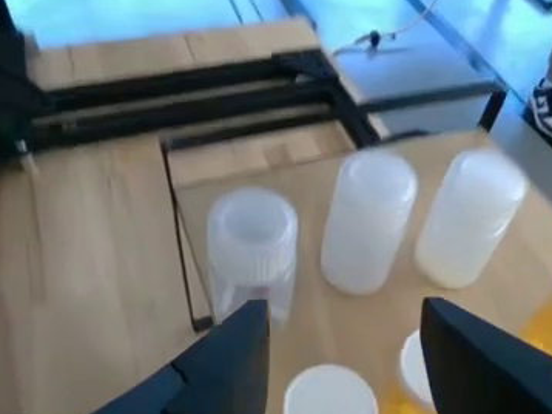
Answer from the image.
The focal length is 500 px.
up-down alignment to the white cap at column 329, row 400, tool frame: down: 0.035m
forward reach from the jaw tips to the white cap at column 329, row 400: 0.015m
